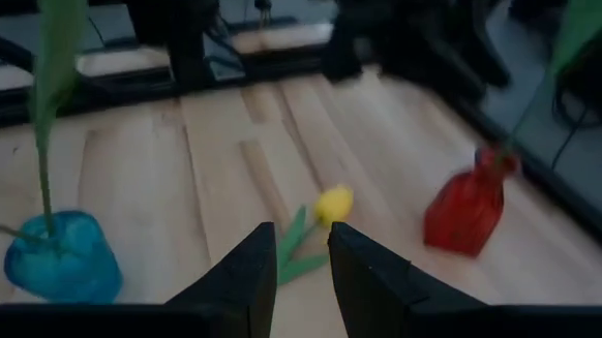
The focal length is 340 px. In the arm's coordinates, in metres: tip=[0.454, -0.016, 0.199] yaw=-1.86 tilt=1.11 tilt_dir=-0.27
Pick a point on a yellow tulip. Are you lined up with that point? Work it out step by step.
Yellow tulip: pixel (333, 206)
Going straight down, the gripper lands: below the picture
Error right in the picture ≈ 0.043 m
Error up in the picture ≈ 0.158 m
Picture right, in the arm's axes = (cos(yaw), sin(yaw)) = (cos(-1.86), sin(-1.86)) = (-0.285, -0.958)
Picture up, in the arm's axes = (-sin(yaw), cos(yaw)) = (0.958, -0.285)
Move = error right · picture right + error up · picture up = 0.043 · (-0.285, -0.958) + 0.158 · (0.958, -0.285) = (0.139, -0.086) m
Goal = tip + move = (0.454, -0.016) + (0.139, -0.086) = (0.593, -0.102) m
Length of the move = √(0.139² + (-0.086)²) = 0.163 m
Lined up (within 0.02 m)? 0.163 ≥ 0.02, so no
